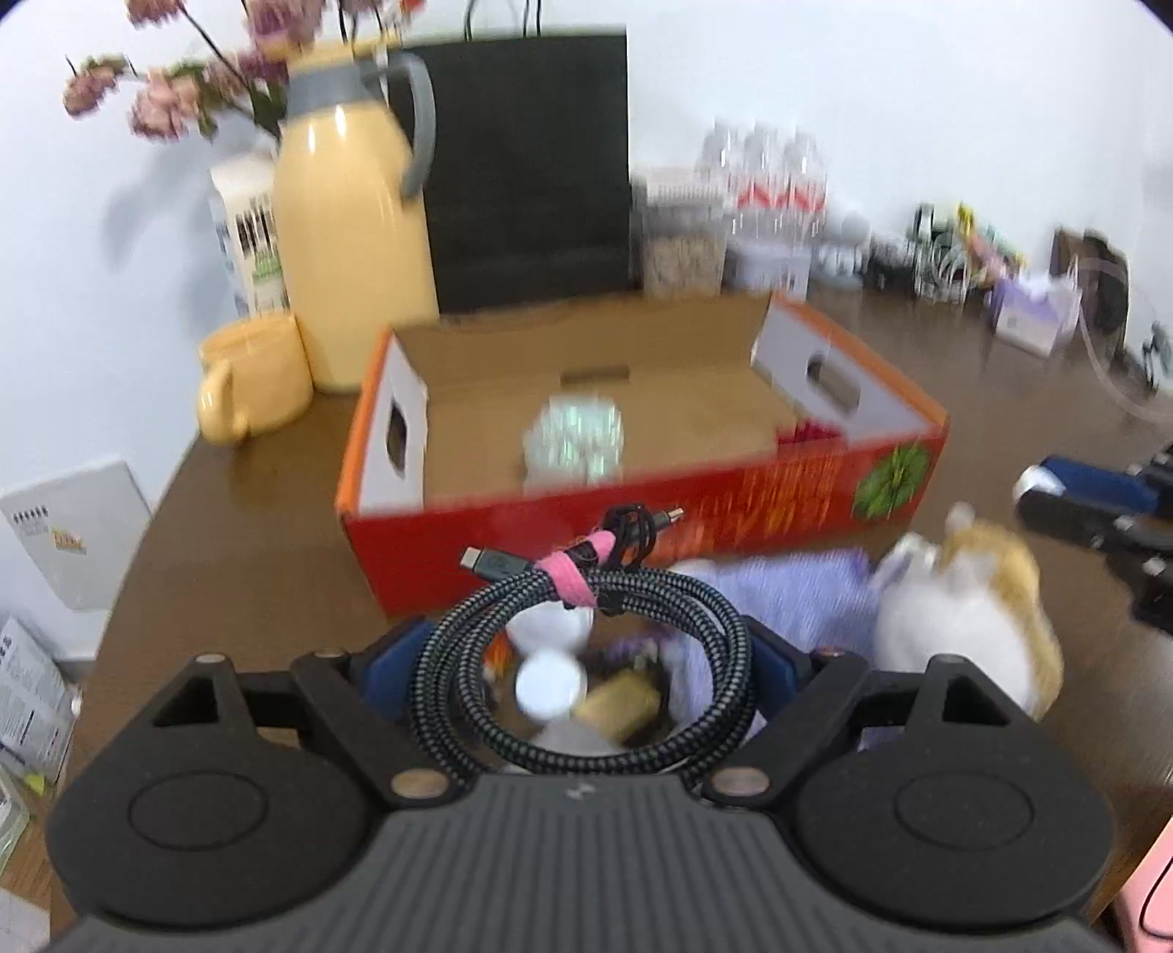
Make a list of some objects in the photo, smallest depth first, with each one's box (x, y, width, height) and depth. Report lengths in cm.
- white plush toy: [874, 504, 188, 214], 14.3 cm
- purple cloth: [663, 550, 217, 175], 21.3 cm
- yellow thermos jug: [273, 43, 165, 348], 37.6 cm
- yellow mug: [197, 312, 116, 132], 39.1 cm
- white milk carton: [210, 152, 78, 165], 39.1 cm
- red cardboard box: [337, 295, 611, 319], 39.7 cm
- black paper bag: [411, 34, 220, 279], 52.5 cm
- clear plastic container: [641, 200, 87, 98], 57.7 cm
- clear plastic bottle: [696, 120, 46, 80], 61.3 cm
- clear plastic bottle: [734, 123, 51, 115], 62.2 cm
- clear plastic bottle: [783, 129, 45, 111], 62.2 cm

